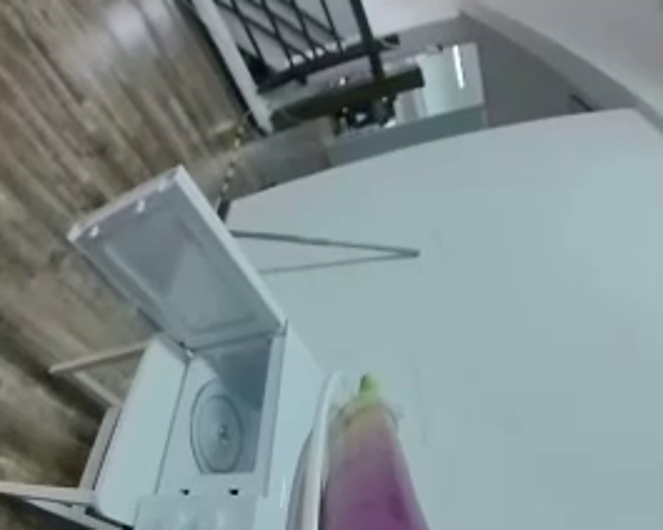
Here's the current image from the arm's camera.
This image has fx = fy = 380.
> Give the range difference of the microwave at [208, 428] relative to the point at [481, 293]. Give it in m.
-0.40 m.
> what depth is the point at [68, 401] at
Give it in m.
1.01 m.
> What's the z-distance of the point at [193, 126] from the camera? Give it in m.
2.34 m.
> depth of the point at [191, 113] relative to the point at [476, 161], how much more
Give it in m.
0.50 m.
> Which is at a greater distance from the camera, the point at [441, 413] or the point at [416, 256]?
The point at [416, 256].
